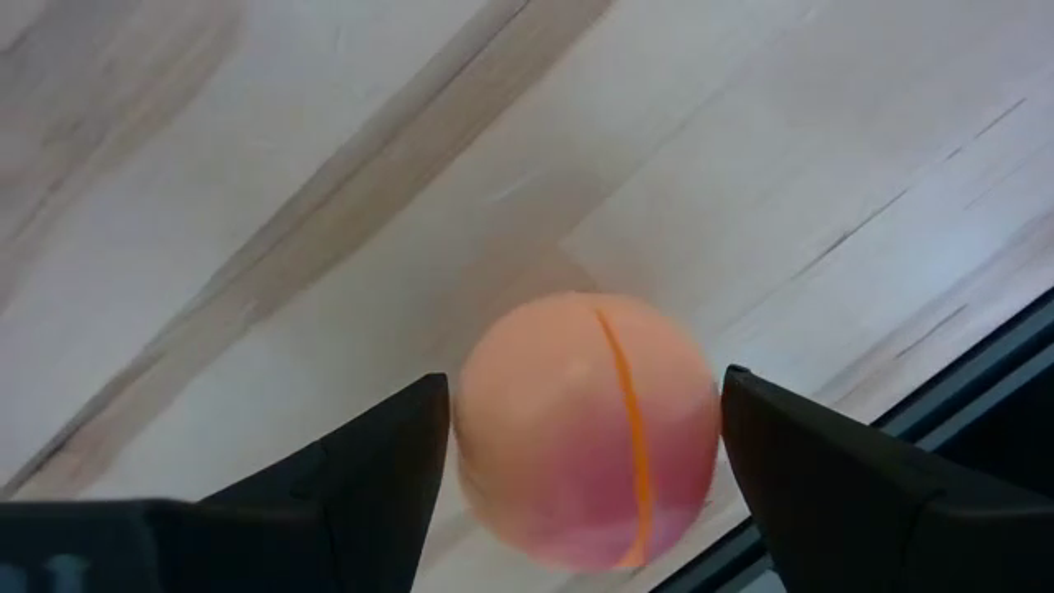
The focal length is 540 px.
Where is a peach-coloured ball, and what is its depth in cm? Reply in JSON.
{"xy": [587, 410], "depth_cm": 8.8}
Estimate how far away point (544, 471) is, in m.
0.088
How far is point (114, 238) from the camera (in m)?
0.103
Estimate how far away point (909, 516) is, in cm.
5.8
